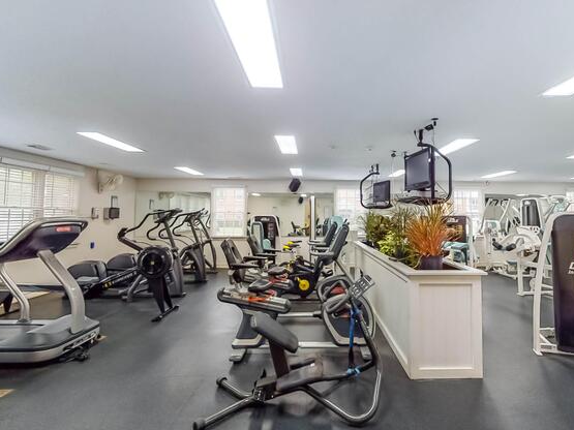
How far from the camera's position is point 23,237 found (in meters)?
2.45

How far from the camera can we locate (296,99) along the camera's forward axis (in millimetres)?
2562

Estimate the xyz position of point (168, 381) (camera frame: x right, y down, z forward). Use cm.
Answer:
(-101, 142, 230)

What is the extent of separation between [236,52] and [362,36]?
2.72ft

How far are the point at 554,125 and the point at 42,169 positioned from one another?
780cm

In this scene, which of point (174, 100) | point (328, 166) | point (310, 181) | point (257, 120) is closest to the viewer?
point (174, 100)

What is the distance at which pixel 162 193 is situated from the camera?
7635 millimetres

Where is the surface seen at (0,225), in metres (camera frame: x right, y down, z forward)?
(-4.55, 0.17, 4.29)

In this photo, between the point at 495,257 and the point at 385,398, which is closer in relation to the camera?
the point at 385,398

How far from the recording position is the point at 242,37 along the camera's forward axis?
169 centimetres

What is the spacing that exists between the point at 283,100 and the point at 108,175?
570cm

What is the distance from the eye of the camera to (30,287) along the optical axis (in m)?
4.02

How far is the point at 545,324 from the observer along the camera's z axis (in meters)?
3.54

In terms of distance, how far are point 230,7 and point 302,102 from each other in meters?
1.29

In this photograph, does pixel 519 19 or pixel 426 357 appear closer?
pixel 519 19

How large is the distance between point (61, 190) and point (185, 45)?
530 cm

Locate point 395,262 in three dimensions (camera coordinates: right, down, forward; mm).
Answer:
(1149, 495, 2839)

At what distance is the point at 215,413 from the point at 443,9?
2.86 meters

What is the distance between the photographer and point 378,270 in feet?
11.2

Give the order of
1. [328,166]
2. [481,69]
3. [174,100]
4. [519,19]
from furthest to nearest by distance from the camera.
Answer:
[328,166] > [174,100] > [481,69] > [519,19]

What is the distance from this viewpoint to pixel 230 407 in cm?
188

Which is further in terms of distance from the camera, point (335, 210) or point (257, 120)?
point (335, 210)

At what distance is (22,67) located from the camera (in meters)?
2.04
